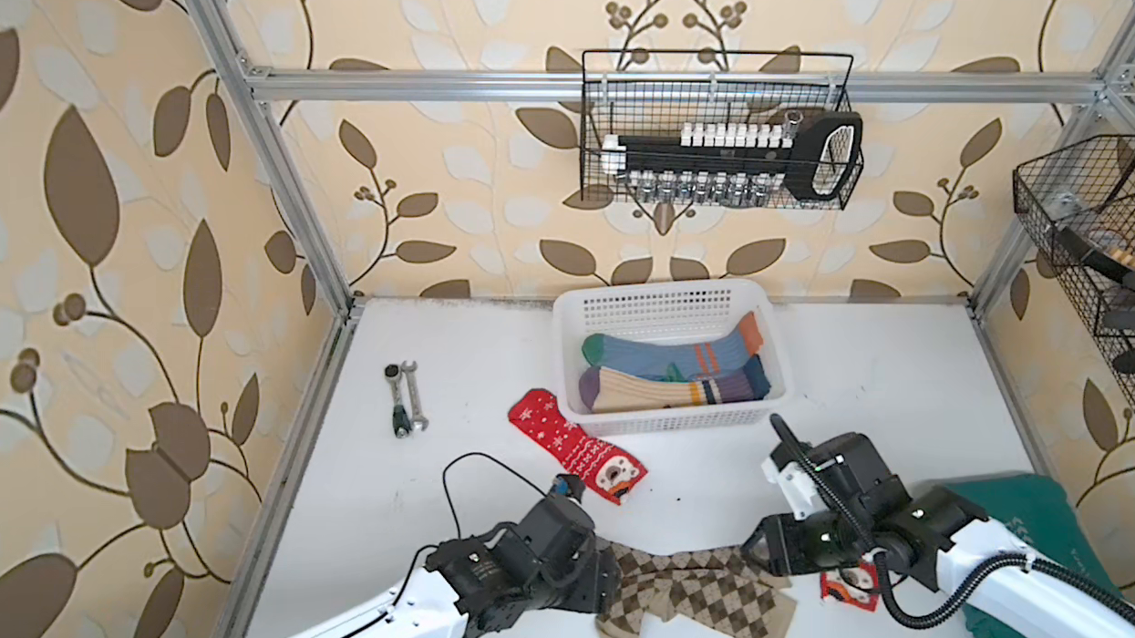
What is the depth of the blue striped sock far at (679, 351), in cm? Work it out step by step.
Edges: (594, 363), (764, 339)
True span ≈ 28.1 cm
Span in pixels = √((764 - 594)² + (363 - 339)²) = 172 px
Focal length ≈ 670 px
Distance from the camera = focal length × true span / span in pixels = 670 × 28.1 / 172 = 109.5 cm
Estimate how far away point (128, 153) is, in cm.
75.4
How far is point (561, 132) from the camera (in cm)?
99.5
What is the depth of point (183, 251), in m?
0.842
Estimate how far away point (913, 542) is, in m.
0.576
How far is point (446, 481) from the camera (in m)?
0.714
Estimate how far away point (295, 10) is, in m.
0.880
